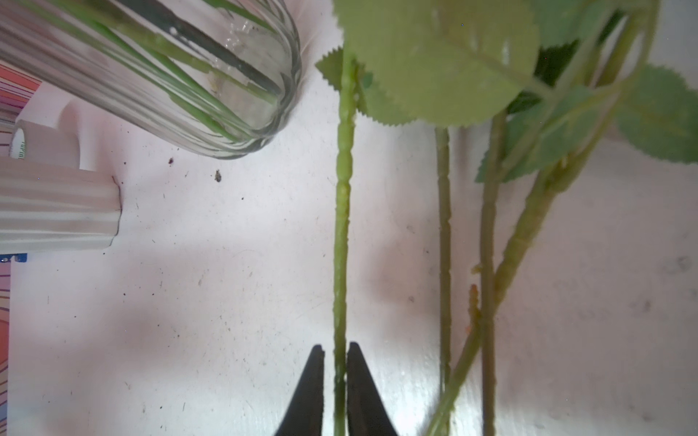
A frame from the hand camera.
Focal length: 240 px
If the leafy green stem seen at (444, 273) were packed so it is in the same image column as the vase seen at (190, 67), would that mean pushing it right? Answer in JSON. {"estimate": "no"}
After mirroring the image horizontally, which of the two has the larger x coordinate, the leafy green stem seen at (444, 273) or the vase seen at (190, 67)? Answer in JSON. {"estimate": "the vase"}
